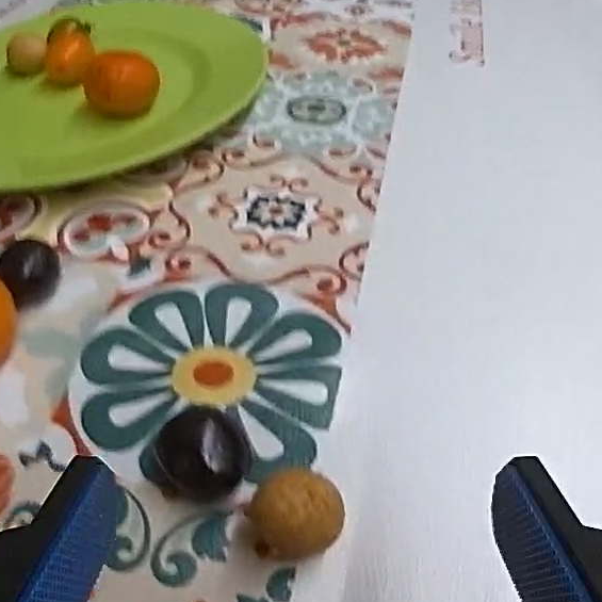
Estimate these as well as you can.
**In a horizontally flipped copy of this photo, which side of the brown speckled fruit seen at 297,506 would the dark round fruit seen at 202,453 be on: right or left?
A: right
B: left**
A

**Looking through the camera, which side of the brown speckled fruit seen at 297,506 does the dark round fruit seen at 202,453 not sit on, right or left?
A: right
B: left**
A

